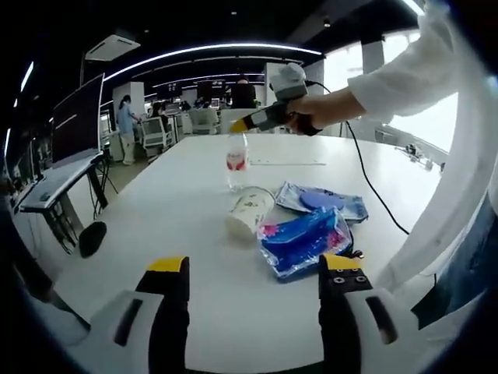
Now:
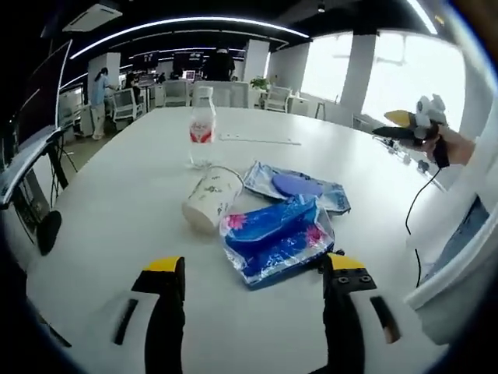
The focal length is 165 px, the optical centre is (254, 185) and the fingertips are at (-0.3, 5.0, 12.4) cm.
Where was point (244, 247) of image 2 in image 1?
[276, 248]
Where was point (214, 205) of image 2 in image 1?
[252, 216]
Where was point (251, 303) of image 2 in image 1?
[283, 293]
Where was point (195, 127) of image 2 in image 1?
[230, 156]
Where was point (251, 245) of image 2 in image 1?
[282, 247]
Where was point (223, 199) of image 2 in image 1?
[259, 212]
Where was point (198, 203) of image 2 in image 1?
[239, 215]
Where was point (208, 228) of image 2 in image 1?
[247, 235]
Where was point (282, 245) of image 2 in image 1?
[308, 247]
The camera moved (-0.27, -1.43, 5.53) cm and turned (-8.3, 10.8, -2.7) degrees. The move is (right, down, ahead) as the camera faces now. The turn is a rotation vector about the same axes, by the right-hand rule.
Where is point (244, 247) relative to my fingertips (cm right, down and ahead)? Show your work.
Same point in image 1: (276, 248)
Lens distortion: small
Corrected for the turn = (276, 248) rotated by (8.3, -10.8, 2.7) degrees = (242, 222)
Shift in y = 222 - 247 = -25 px
Pixels from centre = 222 - 185 = 37 px
Depth = (focal length * move down - pixels from centre * move ahead) / shift = (165 * (-1.43) - 37 * 5.53) / (-25) = (-235.95 - 204.61) / (-25) = -440.56 / (-25) = 17.6 cm
Right of the camera: about -1.1 cm
Down from the camera: about 7.0 cm
Offset = (right, down, depth) - fingertips = (-1.1, 7.0, 17.6) - (-0.3, 5.0, 12.4) = (-0.8, 2.0, 5.2) cm
Would the fingertips close on that exact spot? no
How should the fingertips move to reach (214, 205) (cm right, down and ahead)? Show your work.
Same point in image 1: (252, 216)
Lens distortion: small
Corrected for the turn = (252, 216) rotated by (8.3, -10.8, 2.7) degrees = (220, 191)
Shift in y = 191 - 205 = -14 px
Pixels from centre = 191 - 185 = 6 px
Depth = (focal length * move down - pixels from centre * move ahead) / shift = (165 * (-1.43) - 6 * 5.53) / (-14) = (-235.95 - 33.18) / (-14) = -269.13 / (-14) = 19.2 cm
Right of the camera = (x - centre x) * depth / focal length = (214 - 254) * 19.2 / 165 = -4.7 cm
Down from the camera = (y - centre y) * depth / focal length = (205 - 185) * 19.2 / 165 = 2.3 cm
Offset = (right, down, depth) - fingertips = (-4.7, 2.3, 19.2) - (-0.3, 5.0, 12.4) = (-4.4, -2.7, 6.8) cm
Would the fingertips close on that exact spot? no
